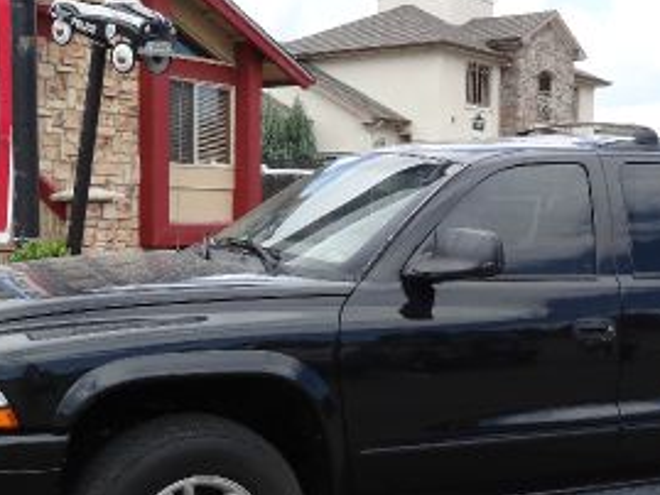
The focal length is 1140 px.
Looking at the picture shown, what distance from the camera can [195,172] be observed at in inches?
669

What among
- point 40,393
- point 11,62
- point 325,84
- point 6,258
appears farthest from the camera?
point 325,84

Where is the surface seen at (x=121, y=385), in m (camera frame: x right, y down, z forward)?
(-0.67, 0.45, 3.74)

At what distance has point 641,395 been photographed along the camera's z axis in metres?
4.52

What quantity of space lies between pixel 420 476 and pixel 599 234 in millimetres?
1261

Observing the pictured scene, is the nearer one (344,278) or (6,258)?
(344,278)

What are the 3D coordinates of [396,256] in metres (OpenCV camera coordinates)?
(0.25, 0.03, 4.22)

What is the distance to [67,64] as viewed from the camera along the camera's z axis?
586 inches

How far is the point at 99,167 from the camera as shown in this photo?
1522 cm

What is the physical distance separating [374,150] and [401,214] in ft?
3.29

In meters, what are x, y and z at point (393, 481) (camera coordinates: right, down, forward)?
(0.23, 0.86, 4.11)

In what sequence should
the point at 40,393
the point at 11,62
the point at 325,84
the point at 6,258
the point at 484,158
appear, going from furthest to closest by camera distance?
the point at 325,84
the point at 6,258
the point at 11,62
the point at 484,158
the point at 40,393

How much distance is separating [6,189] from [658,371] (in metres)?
5.86

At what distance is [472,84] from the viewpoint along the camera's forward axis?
133 feet

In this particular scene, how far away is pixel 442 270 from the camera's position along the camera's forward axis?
158 inches

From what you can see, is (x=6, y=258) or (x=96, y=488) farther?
(x=6, y=258)

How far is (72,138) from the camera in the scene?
1479cm

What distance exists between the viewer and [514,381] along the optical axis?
4255 mm

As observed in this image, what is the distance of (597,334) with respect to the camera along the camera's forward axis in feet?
14.4

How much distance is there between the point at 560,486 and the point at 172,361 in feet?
5.53

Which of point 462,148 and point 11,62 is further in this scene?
point 11,62

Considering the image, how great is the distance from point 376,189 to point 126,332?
53.4 inches

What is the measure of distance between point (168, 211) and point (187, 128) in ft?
5.08
